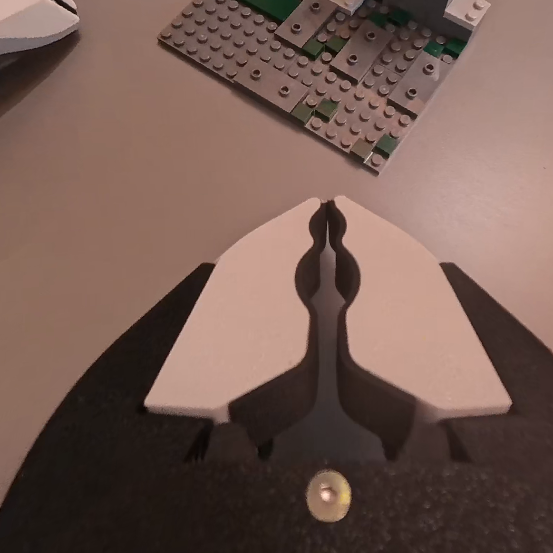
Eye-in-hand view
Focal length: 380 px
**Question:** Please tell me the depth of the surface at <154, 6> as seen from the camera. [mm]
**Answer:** Looking through the camera, the surface at <154, 6> is about 190mm away.

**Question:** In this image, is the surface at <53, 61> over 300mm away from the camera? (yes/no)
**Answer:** No.

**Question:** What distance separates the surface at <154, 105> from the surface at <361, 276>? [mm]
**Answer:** In the real scene, the surface at <154, 105> and the surface at <361, 276> are separated by 143mm, point to point.

